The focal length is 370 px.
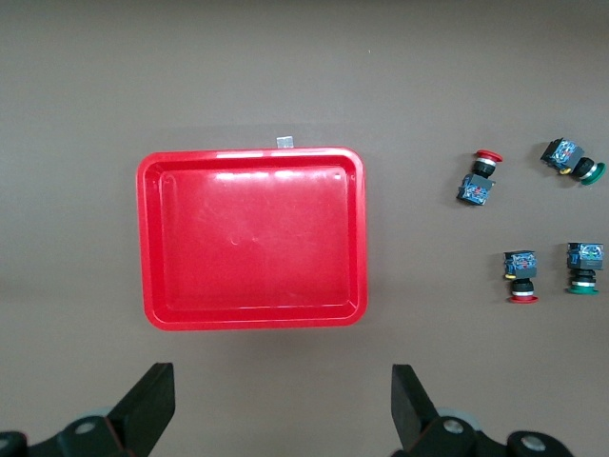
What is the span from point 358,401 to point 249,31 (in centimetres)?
59.8

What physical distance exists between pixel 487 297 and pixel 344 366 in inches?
9.89

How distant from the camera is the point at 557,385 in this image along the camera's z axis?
592 millimetres

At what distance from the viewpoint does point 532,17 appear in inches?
21.62

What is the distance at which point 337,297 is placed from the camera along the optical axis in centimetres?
57.6

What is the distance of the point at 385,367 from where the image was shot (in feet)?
1.929

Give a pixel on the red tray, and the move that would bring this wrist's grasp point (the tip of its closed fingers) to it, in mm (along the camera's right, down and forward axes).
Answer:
(252, 238), offset (-74, -53, 404)

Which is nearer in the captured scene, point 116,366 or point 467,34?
point 467,34

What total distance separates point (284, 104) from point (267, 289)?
0.934 ft

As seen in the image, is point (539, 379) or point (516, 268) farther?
point (539, 379)

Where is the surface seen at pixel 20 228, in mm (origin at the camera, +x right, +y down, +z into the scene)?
(-447, -7, 569)

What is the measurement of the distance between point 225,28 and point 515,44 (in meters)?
0.438

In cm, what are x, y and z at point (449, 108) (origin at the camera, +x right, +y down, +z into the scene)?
(21.6, -19.0, 55.9)

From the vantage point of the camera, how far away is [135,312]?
0.579 m

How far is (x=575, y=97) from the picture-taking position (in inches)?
21.96

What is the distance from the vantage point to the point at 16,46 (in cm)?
54.9

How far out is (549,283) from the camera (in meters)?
0.580

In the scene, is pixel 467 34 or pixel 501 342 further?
pixel 501 342
